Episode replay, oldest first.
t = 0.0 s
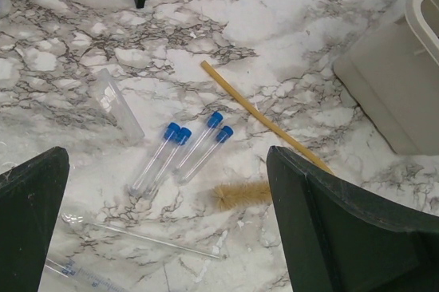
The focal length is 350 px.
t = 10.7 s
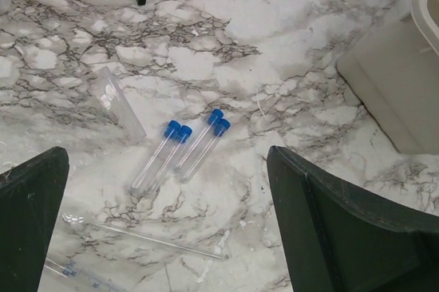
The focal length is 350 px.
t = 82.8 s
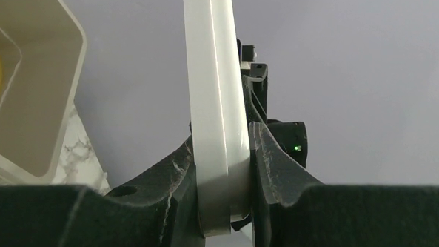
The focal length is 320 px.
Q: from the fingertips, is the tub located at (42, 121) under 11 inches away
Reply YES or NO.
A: NO
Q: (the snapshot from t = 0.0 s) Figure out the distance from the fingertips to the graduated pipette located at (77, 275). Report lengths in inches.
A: 8.3 inches
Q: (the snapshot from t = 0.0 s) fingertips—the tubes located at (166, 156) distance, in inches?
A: 8.3 inches
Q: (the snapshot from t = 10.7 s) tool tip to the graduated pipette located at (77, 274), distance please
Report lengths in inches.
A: 8.0 inches
